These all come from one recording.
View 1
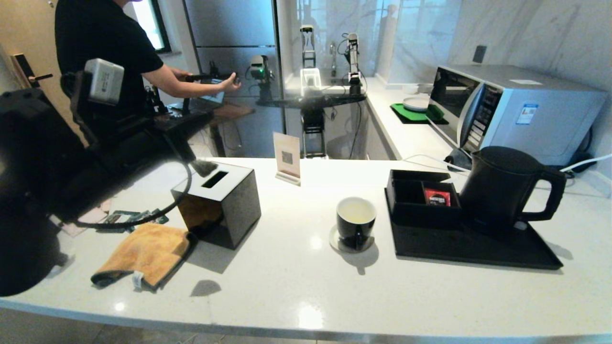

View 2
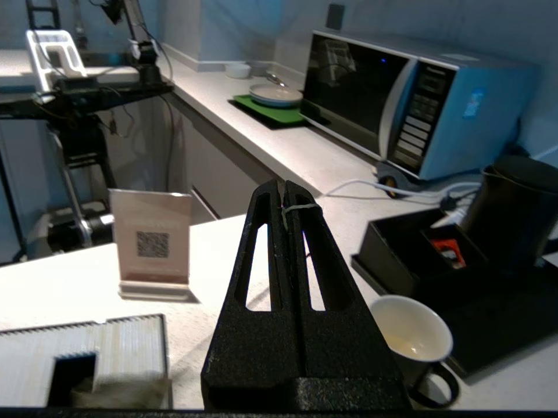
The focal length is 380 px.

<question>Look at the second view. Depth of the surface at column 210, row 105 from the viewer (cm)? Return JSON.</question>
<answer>{"answer_cm": 131.4}</answer>
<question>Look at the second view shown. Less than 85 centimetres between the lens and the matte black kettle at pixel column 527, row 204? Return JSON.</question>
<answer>{"answer": true}</answer>
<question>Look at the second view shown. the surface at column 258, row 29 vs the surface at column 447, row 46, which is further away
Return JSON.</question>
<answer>{"answer": "surface at column 258, row 29"}</answer>
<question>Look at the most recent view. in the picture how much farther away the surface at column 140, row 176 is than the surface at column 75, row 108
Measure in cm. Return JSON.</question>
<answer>{"answer_cm": 69.6}</answer>
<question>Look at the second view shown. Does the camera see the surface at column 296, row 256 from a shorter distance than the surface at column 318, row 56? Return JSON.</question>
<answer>{"answer": true}</answer>
